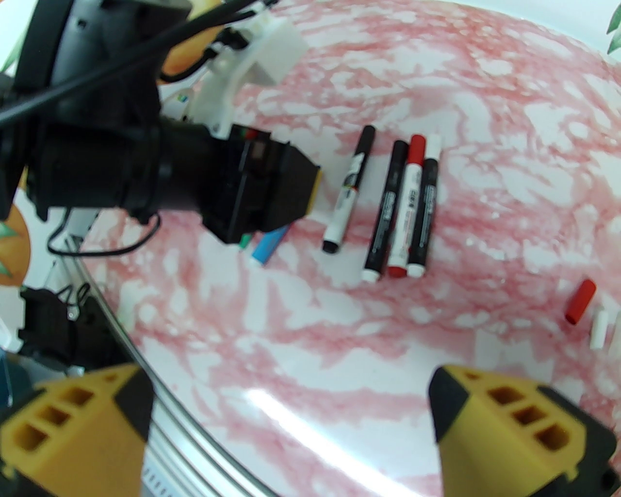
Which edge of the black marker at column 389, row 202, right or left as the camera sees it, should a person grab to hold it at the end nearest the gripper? left
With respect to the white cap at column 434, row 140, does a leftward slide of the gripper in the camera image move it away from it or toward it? away from it
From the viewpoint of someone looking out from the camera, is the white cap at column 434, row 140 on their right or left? right
